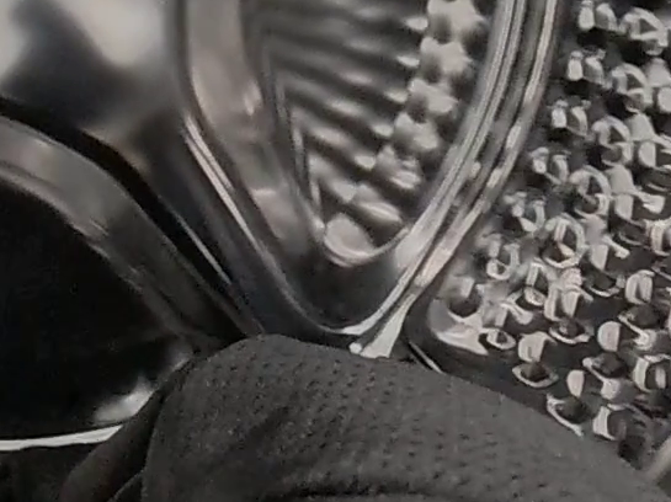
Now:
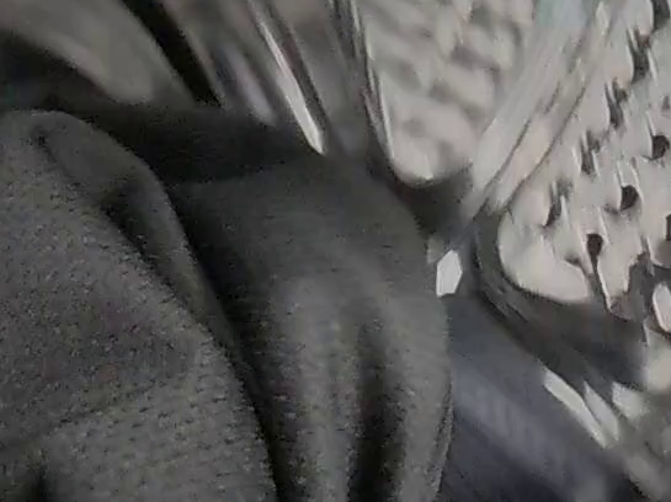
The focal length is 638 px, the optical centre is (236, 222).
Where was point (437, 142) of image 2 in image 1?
[368, 225]
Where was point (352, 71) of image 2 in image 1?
[293, 187]
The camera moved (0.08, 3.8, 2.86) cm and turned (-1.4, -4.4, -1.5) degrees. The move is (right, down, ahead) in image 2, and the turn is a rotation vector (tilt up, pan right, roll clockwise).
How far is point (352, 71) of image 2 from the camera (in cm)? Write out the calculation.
Match in image 1: (293, 187)
Lens distortion: small
Corrected for the turn = (293, 187) rotated by (1.4, 4.4, 1.5) degrees = (344, 173)
Parallax in y = 173 - 71 = 102 px
Pixels from centre = 173 - 222 = -49 px
Depth = (focal length * move down - pixels from centre * move ahead) / parallax = (638 * 3.8 - (-49) * 2.86) / 102 = (2424.4 - (-140.14)) / 102 = 2564.54 / 102 = 25.1 cm
